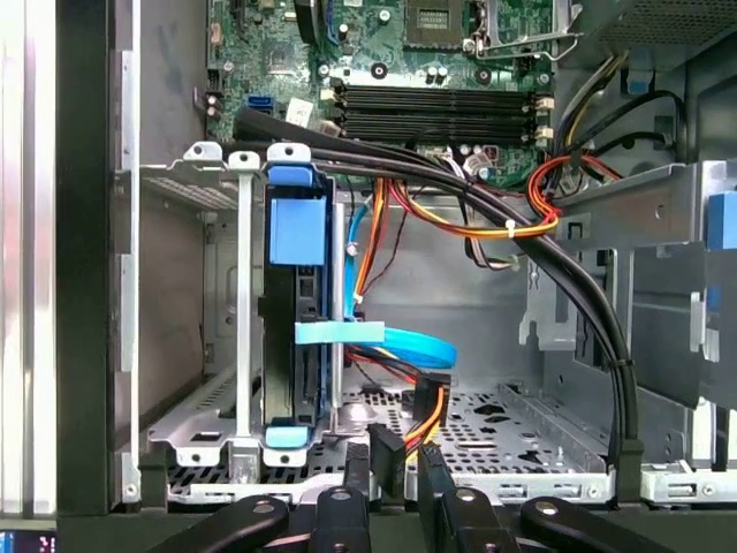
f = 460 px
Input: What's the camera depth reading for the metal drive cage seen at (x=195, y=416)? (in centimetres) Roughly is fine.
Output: 22
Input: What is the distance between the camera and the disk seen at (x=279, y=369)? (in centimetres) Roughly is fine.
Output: 19
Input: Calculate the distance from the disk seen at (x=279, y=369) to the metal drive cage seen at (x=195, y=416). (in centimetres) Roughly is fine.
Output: 6
